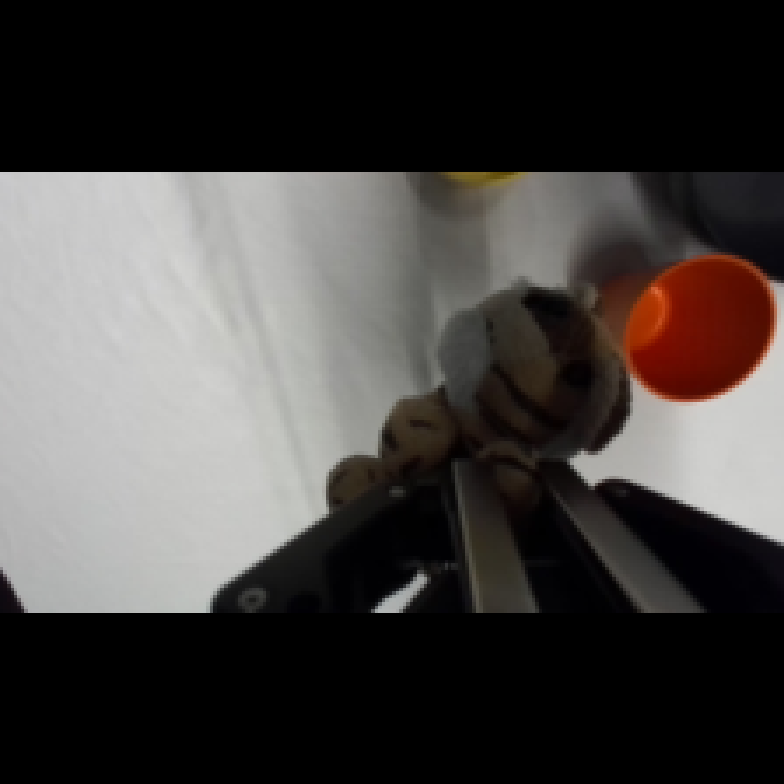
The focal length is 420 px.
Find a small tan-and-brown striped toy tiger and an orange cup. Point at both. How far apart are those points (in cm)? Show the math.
Small tan-and-brown striped toy tiger: at (533, 372), depth ≈ 11.8 cm
Orange cup: at (694, 330), depth ≈ 27.7 cm
Difference in the image plane ≈ 16.3 cm
Depth difference = 27.7 − 11.8 = 15.9 cm
Total distance = √(difference in the image plane² + depth difference²) = √(16.3² + 15.9²) = 22.8 cm
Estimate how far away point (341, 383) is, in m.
0.327
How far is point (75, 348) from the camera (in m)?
0.326
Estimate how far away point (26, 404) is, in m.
0.341
